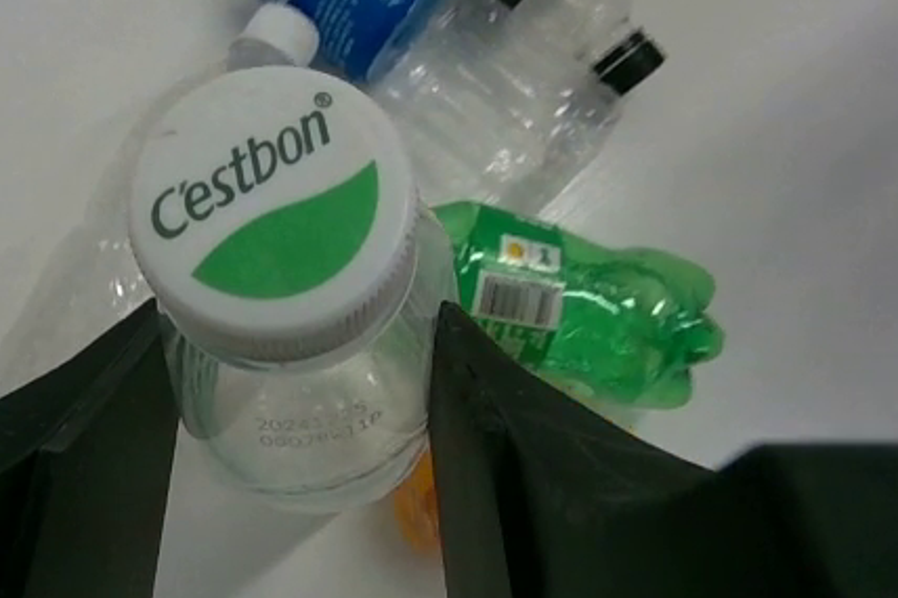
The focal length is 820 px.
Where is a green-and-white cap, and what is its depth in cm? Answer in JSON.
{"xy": [273, 208], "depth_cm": 9.0}
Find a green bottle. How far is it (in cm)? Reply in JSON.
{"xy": [609, 324], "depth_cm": 29.9}
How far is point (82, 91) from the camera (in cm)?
36.1
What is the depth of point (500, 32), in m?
0.373
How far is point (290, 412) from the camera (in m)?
0.125
